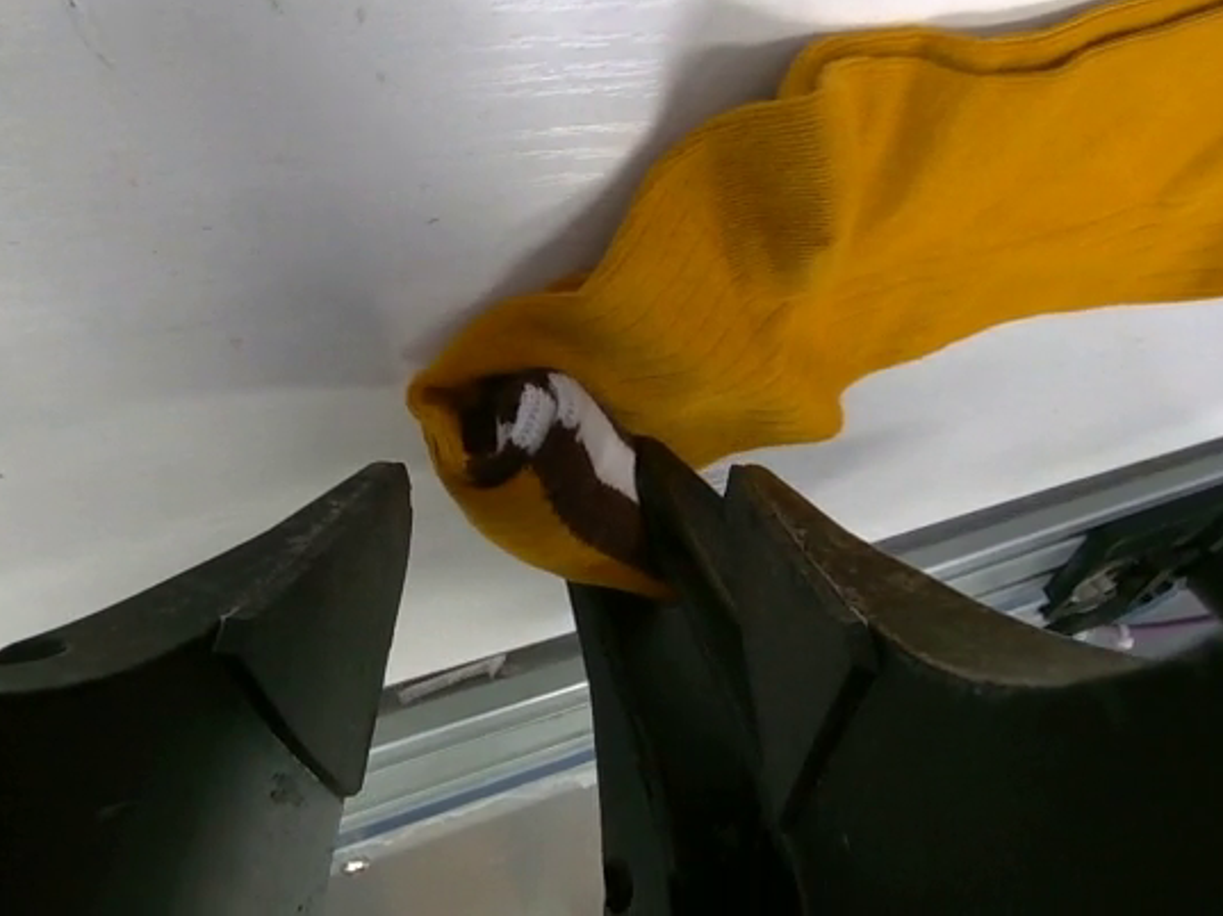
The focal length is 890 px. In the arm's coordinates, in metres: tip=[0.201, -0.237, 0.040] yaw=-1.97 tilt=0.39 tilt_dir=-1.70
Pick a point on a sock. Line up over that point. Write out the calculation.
Sock: pixel (930, 187)
Going straight down, the gripper lands at: (531, 407)
Error right in the image ≈ 0.081 m
Error up in the image ≈ 0.024 m
Image right, in the arm's axes = (cos(yaw), sin(yaw)) = (cos(-1.97), sin(-1.97)) = (-0.389, -0.921)
Image up, in the arm's axes = (-sin(yaw), cos(yaw)) = (0.921, -0.389)
Move = error right × image right + error up × image up = 0.081 × (-0.389, -0.921) + 0.024 × (0.921, -0.389) = (-0.009, -0.084) m
New position = tip + move = (0.201, -0.237) + (-0.009, -0.084) = (0.192, -0.321) m
Length of the move = √((-0.009)² + (-0.084)²) = 0.084 m
Lined up before the move (within 0.02 m)? 0.084 ≥ 0.02, so no
